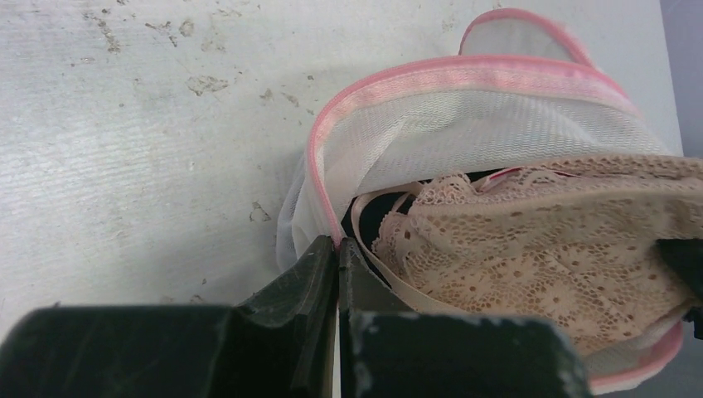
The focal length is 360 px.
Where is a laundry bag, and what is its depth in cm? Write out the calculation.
Pixel: (521, 161)
Opposite edges: (324, 108), (656, 240)
Size in pixels = √((656 − 324)² + (240 − 108)²) = 357 px
Actual size ≈ 14.2 cm
Depth = focal length × actual size / size in pixels = 360 × 14.2 / 357 = 14.3 cm
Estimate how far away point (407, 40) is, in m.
0.28
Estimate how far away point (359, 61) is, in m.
0.25
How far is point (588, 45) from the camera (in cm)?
40.6
